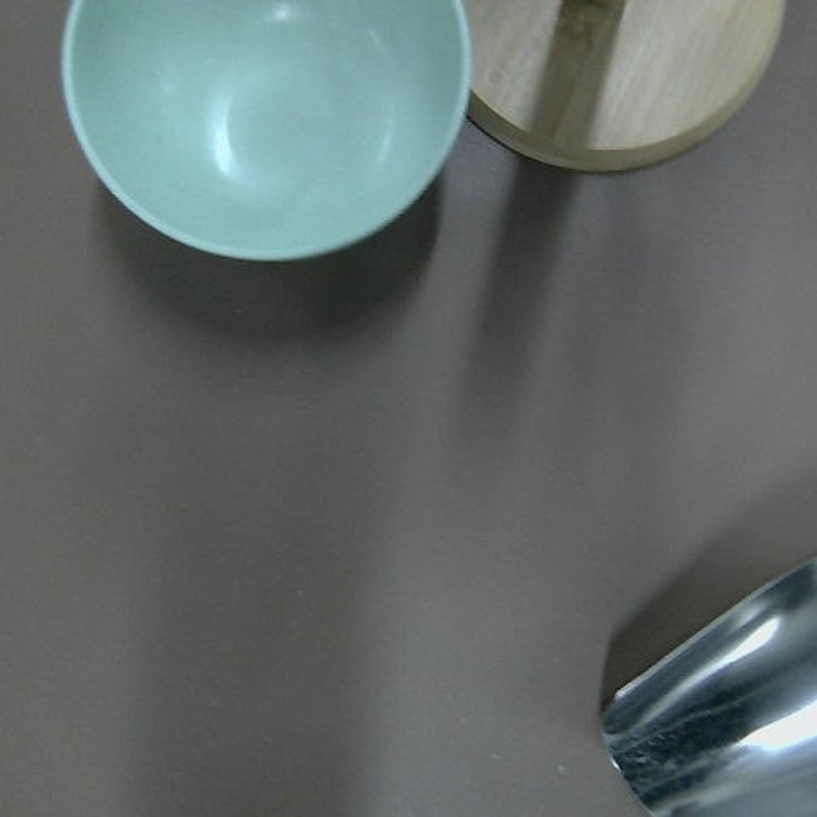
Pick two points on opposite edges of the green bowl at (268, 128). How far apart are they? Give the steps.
Real span ~ 12.6 cm
Opposite edges: (75, 130), (458, 130)
Span in pixels = 458 - 75 = 383 px
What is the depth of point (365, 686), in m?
0.313
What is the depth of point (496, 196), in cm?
32.0
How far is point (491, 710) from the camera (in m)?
0.314
